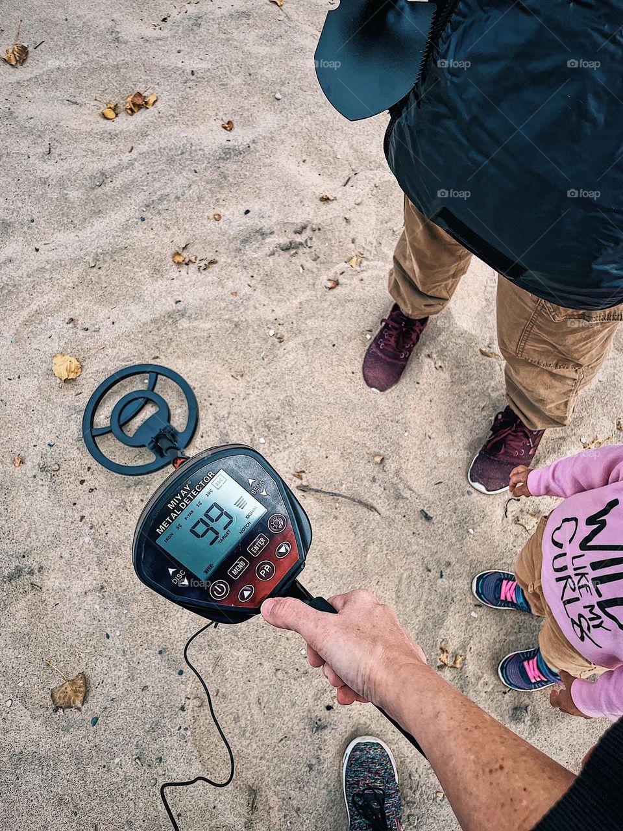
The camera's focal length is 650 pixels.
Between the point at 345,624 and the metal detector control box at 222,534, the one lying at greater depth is the metal detector control box at 222,534.
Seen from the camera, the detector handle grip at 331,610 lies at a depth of 0.495 metres.
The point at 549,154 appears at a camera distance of 0.402 metres.
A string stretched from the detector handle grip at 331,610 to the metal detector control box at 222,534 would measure 0.112 metres.
